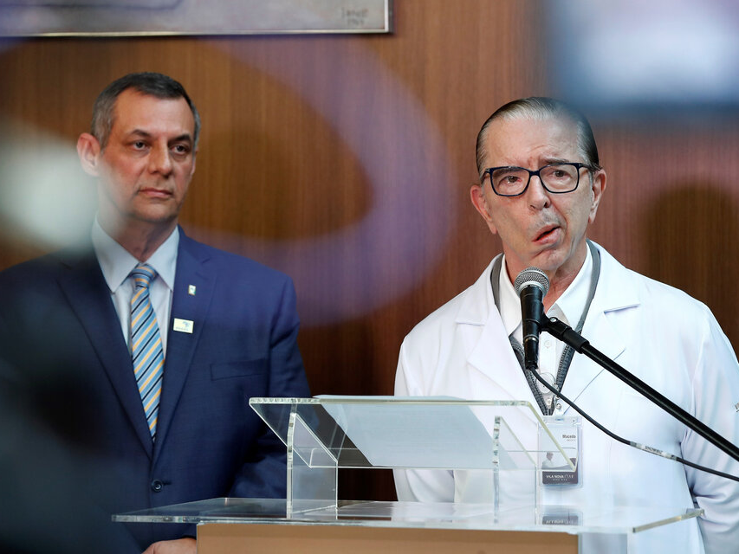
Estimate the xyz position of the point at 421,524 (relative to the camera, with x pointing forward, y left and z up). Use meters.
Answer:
(3.01, -0.08, -0.40)

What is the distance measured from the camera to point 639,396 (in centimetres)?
474

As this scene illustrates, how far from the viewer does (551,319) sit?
3.20m

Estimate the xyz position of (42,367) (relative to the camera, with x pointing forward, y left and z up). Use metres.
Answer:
(5.86, 1.02, -0.28)

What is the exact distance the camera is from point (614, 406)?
4714 millimetres

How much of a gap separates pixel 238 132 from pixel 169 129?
0.30 meters

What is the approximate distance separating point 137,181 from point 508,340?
60.2 inches

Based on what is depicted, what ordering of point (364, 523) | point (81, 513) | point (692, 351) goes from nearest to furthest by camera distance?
1. point (364, 523)
2. point (692, 351)
3. point (81, 513)

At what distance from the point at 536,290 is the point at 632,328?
1.74 m

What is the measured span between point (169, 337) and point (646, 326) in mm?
1584

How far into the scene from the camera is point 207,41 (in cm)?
621

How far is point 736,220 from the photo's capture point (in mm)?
5699

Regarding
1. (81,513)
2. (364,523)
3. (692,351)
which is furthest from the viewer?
(81,513)

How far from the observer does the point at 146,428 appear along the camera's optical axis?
5626 millimetres

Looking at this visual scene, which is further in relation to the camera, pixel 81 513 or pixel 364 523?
pixel 81 513

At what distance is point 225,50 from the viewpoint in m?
6.21

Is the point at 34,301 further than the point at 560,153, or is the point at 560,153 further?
the point at 34,301

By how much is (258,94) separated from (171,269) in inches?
27.0

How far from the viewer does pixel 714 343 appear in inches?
191

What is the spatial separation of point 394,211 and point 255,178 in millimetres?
483

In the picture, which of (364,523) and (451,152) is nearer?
(364,523)

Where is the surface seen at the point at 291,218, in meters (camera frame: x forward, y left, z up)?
(6.13, 0.26, 0.19)

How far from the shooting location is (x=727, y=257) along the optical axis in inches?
224
